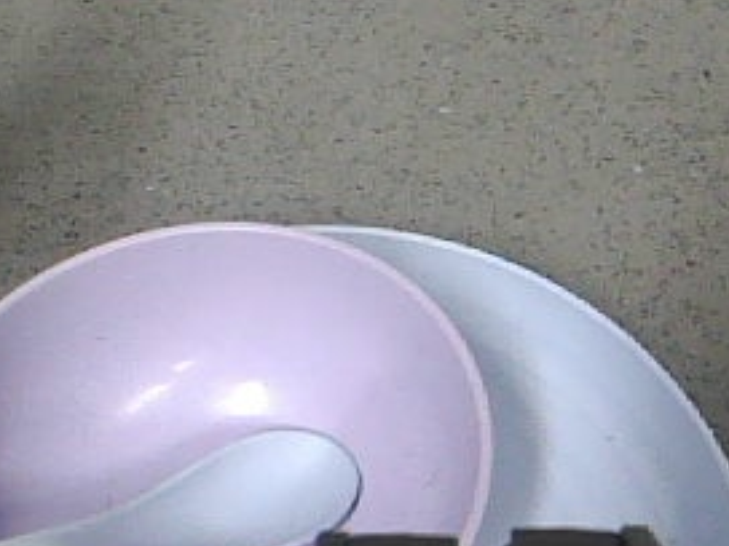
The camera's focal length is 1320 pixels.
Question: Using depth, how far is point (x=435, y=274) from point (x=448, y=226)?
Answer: ~4.9 cm

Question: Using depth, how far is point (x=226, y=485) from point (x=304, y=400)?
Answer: ~3.0 cm

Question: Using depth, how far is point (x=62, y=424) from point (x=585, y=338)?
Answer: ~13.8 cm

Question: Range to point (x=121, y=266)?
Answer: ~34.4 cm

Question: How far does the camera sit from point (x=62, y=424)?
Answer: ~34.4 cm

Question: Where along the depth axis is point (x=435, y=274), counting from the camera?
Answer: ~37.4 cm

